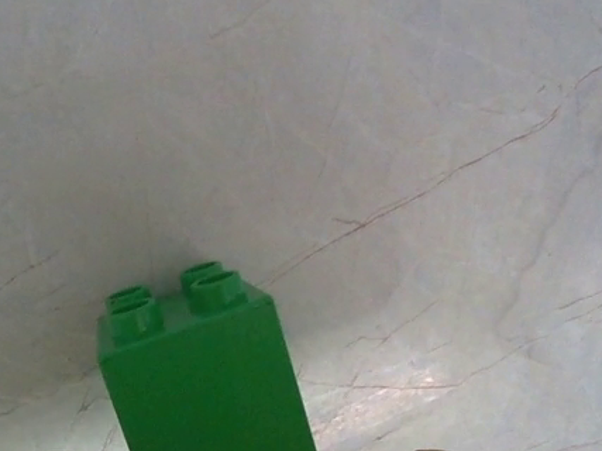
- How far back from the lens is the single green brick near 206,405?
- 89 millimeters.
- Work out how far pixel 116,268 is from the camera's viewpoint.
- 116 millimeters.
- dist the single green brick near 206,405 to pixel 382,372?
- 62 millimeters.
- How far would I have to move to get from pixel 116,268 to pixel 182,230 in a straight line?
- 17 millimeters.
